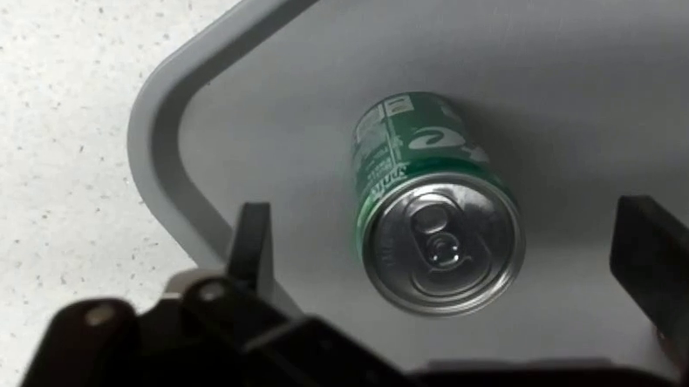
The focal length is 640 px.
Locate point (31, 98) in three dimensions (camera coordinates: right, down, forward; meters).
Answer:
(-0.150, -0.045, 0.298)

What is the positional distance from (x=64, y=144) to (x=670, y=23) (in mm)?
289

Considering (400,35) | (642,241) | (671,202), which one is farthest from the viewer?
(671,202)

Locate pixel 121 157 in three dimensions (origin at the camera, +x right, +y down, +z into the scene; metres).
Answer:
(-0.110, -0.018, 0.310)

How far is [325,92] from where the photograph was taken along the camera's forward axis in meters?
0.30

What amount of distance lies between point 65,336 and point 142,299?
25.1cm

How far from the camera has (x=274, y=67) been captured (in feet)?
0.96

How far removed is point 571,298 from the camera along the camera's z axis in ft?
1.12

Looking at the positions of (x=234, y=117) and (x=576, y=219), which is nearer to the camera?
(x=234, y=117)

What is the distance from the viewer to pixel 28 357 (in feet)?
1.16

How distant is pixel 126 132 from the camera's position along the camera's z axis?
305 millimetres

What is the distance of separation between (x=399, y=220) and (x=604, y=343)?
0.20 m

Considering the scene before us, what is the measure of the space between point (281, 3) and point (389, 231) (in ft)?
0.38

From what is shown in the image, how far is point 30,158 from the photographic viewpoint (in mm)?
309

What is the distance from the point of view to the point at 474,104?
0.986 feet

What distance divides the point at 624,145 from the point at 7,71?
0.30 m

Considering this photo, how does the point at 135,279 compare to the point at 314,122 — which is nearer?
the point at 314,122

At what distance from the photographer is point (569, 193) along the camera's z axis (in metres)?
0.32

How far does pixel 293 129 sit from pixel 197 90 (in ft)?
0.16

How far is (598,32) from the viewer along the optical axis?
289 millimetres

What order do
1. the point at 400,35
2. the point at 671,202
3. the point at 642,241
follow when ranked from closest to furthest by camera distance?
the point at 642,241 < the point at 400,35 < the point at 671,202

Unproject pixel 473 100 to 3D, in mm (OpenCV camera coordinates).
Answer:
(60, -44, 300)

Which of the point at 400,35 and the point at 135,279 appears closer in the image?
the point at 400,35
